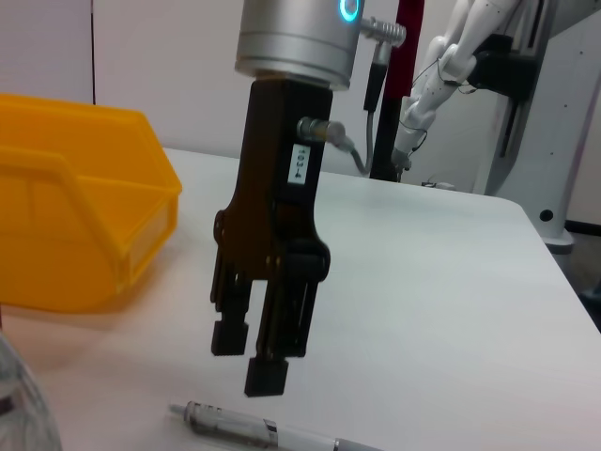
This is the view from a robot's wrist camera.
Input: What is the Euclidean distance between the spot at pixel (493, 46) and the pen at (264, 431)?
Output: Best guess: 180 cm.
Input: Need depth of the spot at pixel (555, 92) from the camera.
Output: The camera is 184 cm from the spot at pixel (555, 92).
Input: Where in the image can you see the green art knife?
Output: This image doesn't seem to have a green art knife in it.
